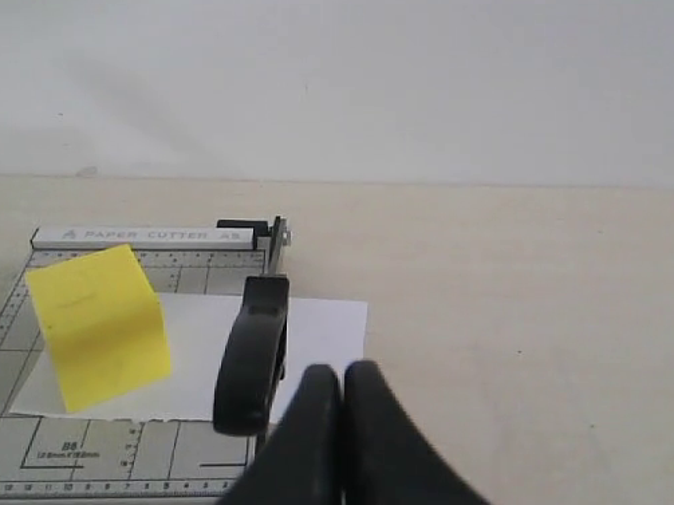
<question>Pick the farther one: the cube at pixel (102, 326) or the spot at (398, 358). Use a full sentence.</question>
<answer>Of the cube at pixel (102, 326) and the spot at (398, 358), the more distant from the viewpoint is the spot at (398, 358).</answer>
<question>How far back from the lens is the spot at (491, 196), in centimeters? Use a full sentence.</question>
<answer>The estimated depth of the spot at (491, 196) from the camera is 65.9 centimeters.</answer>
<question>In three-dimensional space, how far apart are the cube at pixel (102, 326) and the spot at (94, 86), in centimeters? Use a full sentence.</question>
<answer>distance from the cube at pixel (102, 326) to the spot at (94, 86) is roughly 31.5 centimeters</answer>
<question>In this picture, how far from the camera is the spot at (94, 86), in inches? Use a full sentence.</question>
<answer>From the viewpoint of this photo, the spot at (94, 86) is 23.5 inches away.</answer>
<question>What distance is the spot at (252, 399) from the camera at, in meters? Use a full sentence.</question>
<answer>The estimated depth of the spot at (252, 399) from the camera is 0.220 meters.</answer>
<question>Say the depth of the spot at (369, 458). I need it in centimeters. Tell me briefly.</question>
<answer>The spot at (369, 458) sits 8.5 centimeters from the camera.</answer>
